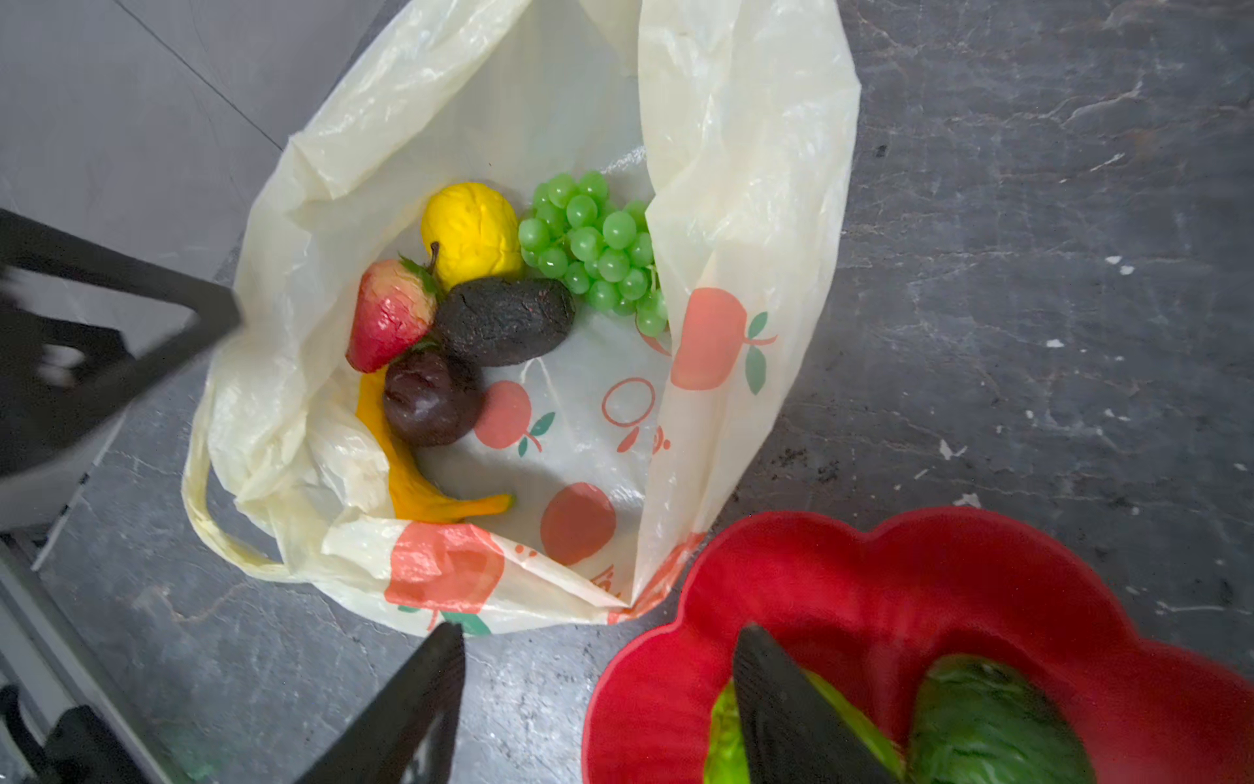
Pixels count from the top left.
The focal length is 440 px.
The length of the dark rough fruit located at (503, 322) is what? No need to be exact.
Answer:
roughly 86 millimetres
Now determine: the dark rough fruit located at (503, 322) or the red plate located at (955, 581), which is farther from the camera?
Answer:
the dark rough fruit
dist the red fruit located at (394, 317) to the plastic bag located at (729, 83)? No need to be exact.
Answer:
roughly 212 millimetres
